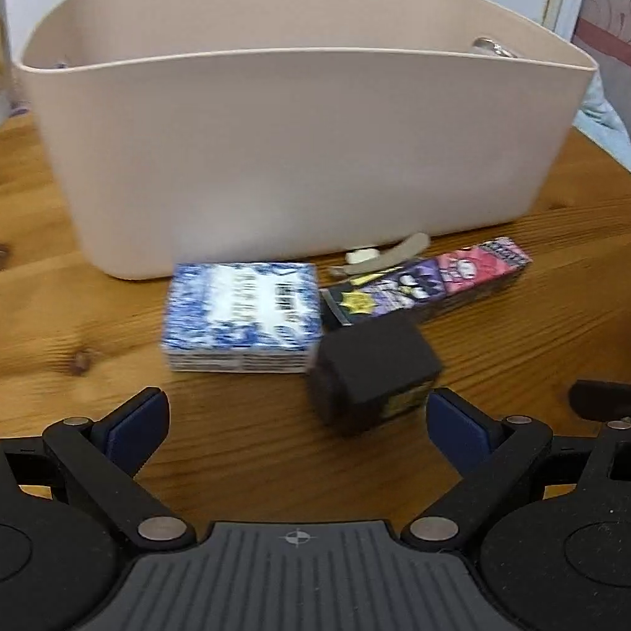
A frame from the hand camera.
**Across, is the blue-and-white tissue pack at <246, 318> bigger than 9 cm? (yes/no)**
no

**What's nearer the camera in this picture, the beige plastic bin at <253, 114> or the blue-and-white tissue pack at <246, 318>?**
beige plastic bin

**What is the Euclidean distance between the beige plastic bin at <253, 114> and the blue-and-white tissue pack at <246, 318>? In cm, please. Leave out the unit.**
8.0

